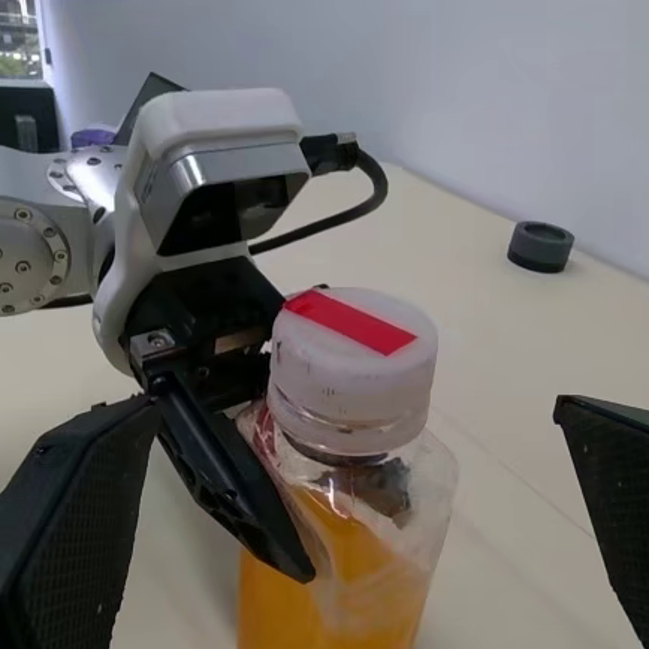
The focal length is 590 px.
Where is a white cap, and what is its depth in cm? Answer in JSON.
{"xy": [352, 355], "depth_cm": 13.6}
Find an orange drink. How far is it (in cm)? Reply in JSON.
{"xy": [329, 630], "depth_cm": 16.7}
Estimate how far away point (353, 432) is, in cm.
14.1
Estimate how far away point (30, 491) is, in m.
0.07
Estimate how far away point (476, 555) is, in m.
0.31
